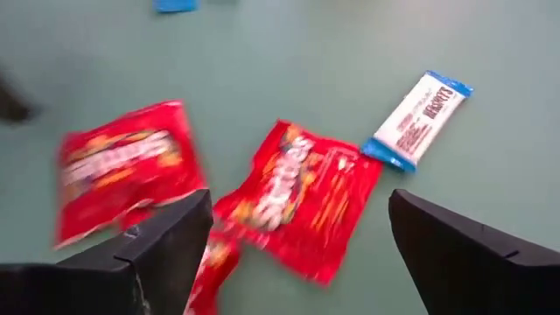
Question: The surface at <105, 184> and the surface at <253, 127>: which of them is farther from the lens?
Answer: surface at <253, 127>

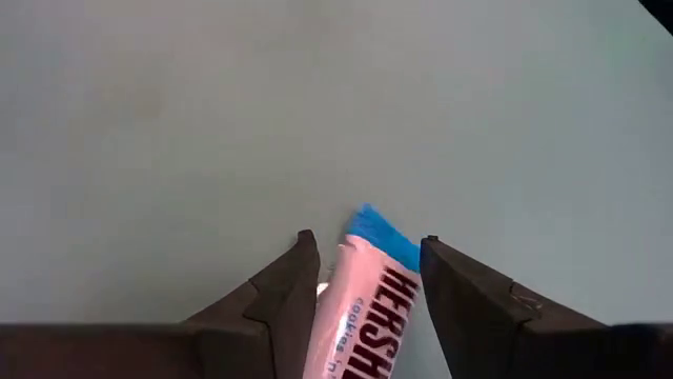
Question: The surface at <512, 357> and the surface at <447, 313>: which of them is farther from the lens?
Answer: surface at <447, 313>

